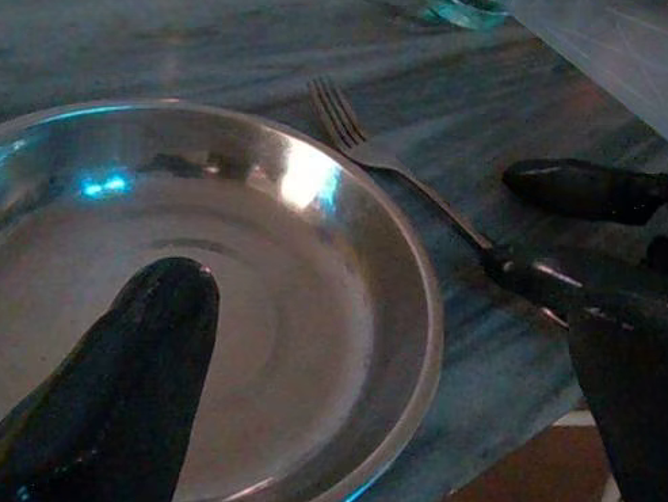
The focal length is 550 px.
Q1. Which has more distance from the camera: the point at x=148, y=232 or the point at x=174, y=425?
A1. The point at x=148, y=232 is the more distant one.

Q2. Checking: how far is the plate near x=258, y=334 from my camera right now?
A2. Looks like 19.1 centimeters.

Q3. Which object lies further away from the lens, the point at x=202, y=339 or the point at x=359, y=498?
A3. Farther: the point at x=359, y=498

